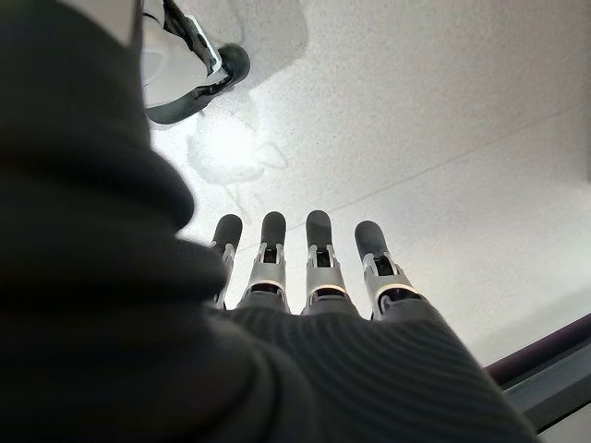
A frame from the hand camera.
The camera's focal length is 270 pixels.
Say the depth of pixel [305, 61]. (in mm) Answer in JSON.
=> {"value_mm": 453}
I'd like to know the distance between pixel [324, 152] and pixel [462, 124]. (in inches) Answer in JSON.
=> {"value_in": 11.2}
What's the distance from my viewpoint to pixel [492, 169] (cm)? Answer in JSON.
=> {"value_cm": 59.4}
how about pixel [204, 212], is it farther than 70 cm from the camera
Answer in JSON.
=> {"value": false}
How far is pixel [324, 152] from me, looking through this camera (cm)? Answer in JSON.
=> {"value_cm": 51.7}
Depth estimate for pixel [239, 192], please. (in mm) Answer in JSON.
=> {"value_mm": 517}
